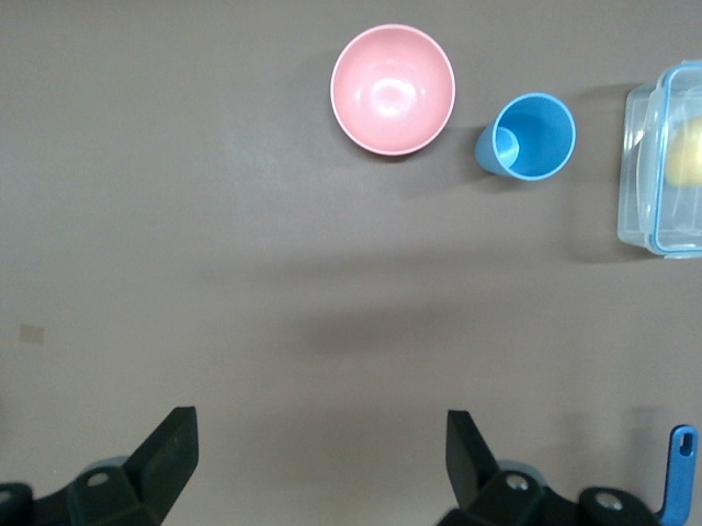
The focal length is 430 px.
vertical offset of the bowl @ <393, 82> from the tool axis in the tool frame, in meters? up by 0.232 meters
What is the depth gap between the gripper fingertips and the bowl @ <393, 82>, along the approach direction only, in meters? 0.355 meters
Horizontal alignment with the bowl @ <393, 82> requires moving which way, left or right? right
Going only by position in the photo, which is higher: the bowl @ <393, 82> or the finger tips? the bowl @ <393, 82>
